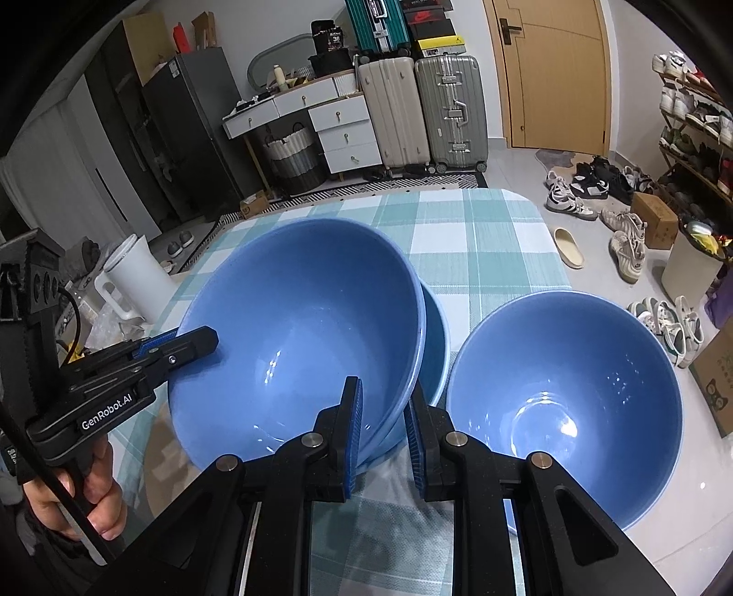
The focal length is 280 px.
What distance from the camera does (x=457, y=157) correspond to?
155.9 centimetres

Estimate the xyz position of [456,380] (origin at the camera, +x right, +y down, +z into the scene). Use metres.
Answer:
(0.050, 0.042, 0.177)

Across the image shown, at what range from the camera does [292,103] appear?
56.01 inches

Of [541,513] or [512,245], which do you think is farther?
[512,245]

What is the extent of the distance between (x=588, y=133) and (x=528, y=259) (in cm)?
266.0

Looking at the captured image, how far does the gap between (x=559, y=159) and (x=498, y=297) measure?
2261 mm

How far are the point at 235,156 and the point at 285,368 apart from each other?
2.426m

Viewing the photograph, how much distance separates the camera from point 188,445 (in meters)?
0.121

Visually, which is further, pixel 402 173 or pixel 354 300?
pixel 402 173

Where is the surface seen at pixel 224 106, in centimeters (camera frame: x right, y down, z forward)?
(-130.5, -175.7, 157.6)

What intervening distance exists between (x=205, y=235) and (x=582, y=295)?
2650 millimetres

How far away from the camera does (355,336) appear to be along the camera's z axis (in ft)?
0.640

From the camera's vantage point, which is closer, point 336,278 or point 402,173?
point 336,278

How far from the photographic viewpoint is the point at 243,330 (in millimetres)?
197

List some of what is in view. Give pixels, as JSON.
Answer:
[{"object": "white jug", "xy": [133, 274]}]

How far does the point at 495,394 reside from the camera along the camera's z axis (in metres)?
0.209

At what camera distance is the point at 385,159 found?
1692mm

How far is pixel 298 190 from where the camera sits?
199.4 centimetres
